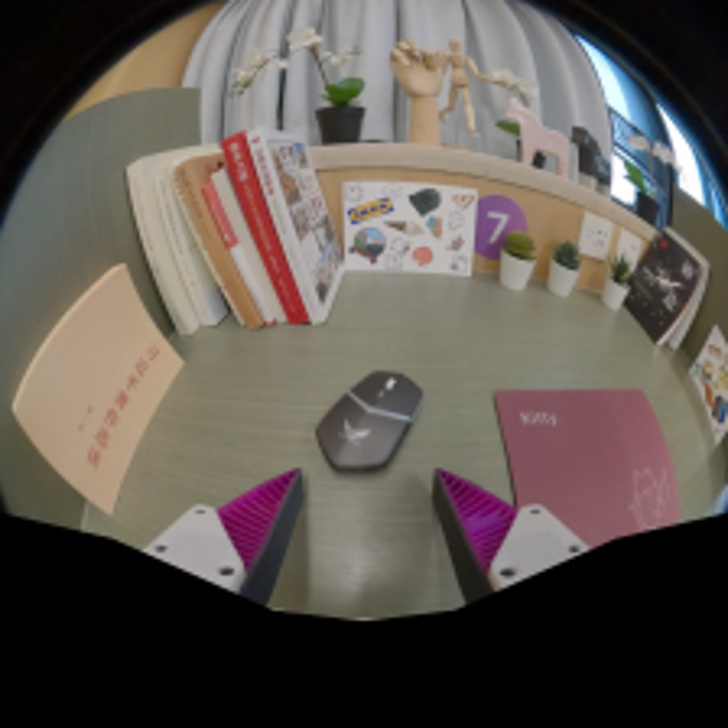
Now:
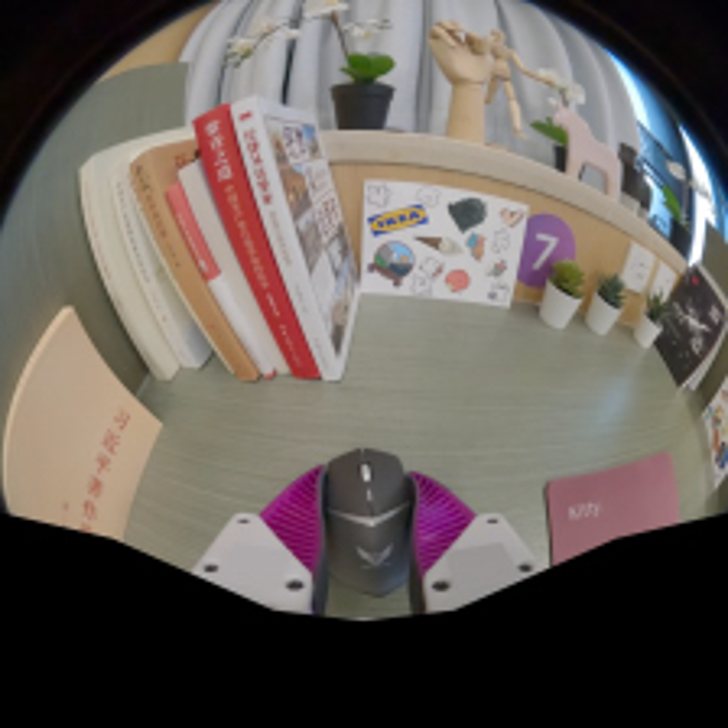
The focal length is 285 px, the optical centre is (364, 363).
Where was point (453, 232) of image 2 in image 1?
[415, 217]
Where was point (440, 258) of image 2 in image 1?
[406, 238]
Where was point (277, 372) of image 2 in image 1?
[277, 320]
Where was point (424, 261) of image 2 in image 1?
[393, 242]
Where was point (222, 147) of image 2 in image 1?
[241, 160]
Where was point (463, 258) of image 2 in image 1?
[425, 237]
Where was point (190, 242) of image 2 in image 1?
[218, 221]
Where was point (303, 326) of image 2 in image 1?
[296, 279]
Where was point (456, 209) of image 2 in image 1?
[416, 198]
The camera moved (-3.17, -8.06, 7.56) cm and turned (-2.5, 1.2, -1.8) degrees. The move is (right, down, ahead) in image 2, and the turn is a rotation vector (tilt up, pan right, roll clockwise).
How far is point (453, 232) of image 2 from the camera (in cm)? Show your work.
Same point in image 1: (415, 217)
Lens distortion: too large to triangulate
Depth ≈ 31.4 cm
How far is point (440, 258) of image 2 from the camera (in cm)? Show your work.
Same point in image 1: (406, 238)
Lens distortion: too large to triangulate
Depth ≈ 33.6 cm
